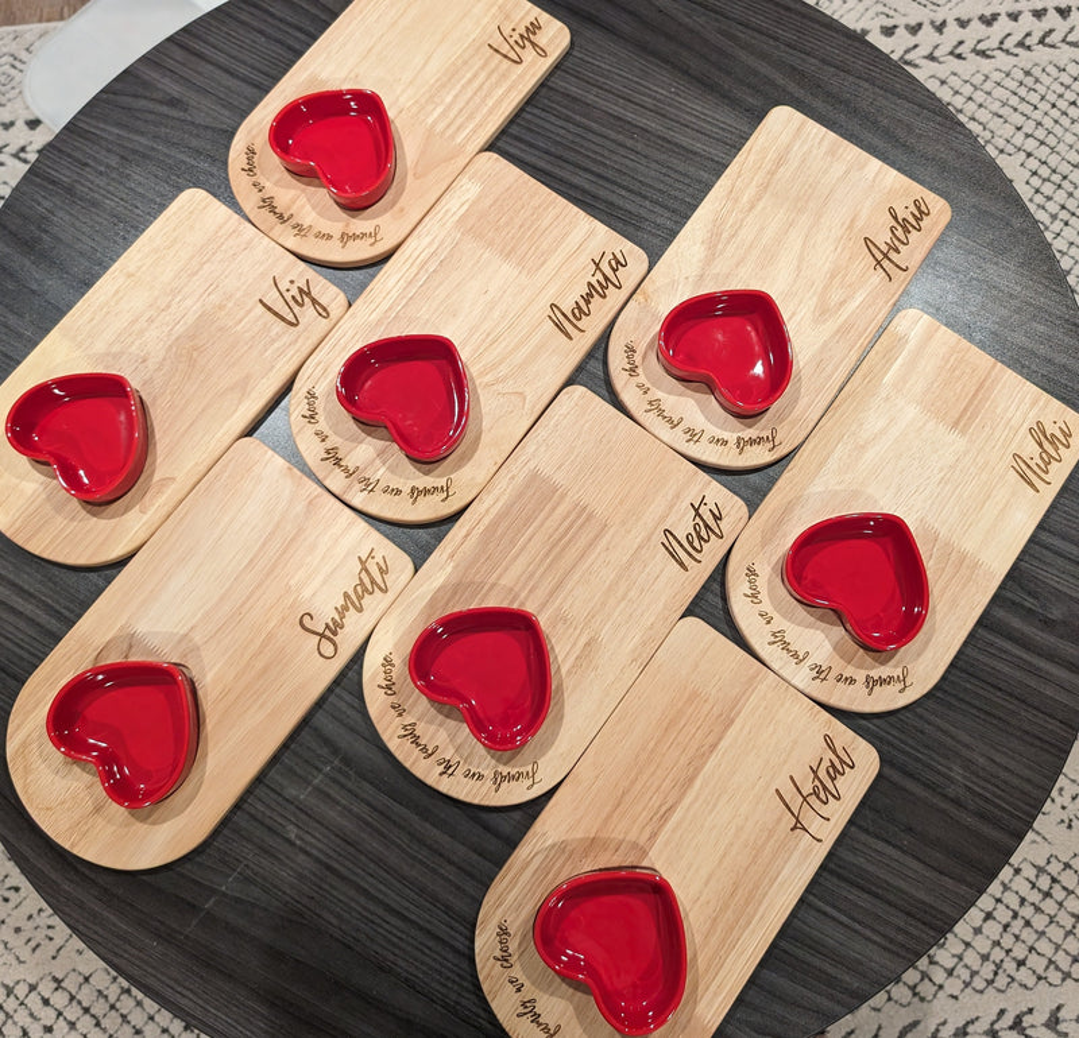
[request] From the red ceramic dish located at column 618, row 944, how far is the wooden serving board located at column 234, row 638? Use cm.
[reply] 29.9 cm
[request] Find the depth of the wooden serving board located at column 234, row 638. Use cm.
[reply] 90.7 cm
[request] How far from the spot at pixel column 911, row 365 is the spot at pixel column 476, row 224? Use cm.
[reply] 30.0 cm
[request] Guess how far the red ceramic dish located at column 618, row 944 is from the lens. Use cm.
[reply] 87.6 cm
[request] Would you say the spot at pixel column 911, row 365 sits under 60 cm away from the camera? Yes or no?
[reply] no
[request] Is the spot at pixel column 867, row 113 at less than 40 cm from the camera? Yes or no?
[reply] no
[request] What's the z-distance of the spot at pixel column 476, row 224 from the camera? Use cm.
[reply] 96.7 cm
